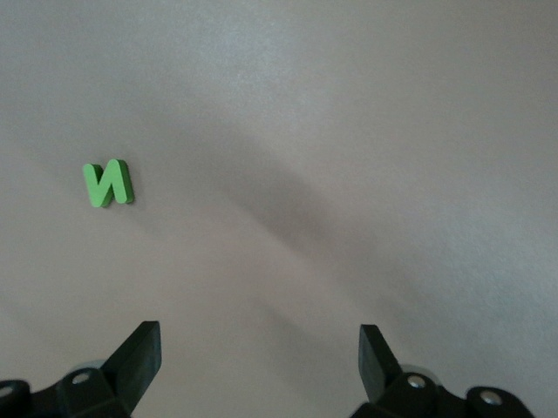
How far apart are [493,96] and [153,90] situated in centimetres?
21.9

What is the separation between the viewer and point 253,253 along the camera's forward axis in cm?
24.3

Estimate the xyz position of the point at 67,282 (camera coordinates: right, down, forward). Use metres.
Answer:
(-0.175, 0.057, 0.274)

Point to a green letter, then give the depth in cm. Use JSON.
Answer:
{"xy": [109, 183], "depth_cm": 24.3}

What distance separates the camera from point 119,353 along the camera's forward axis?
0.396 feet

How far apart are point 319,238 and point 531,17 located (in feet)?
0.581

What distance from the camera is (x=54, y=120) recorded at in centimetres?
25.0

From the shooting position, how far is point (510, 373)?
0.747 ft

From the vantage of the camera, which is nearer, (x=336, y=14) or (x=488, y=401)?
(x=488, y=401)

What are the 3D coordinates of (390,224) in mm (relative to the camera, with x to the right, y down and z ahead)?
(72, 8, 223)

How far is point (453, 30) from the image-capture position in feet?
0.647

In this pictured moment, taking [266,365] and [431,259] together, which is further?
[266,365]

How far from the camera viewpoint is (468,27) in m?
0.196

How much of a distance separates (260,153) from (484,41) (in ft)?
0.492

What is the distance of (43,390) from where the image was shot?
0.348 feet

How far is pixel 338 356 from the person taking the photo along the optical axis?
0.246 m

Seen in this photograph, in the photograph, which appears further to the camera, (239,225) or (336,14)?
(239,225)

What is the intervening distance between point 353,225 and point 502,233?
0.306 feet
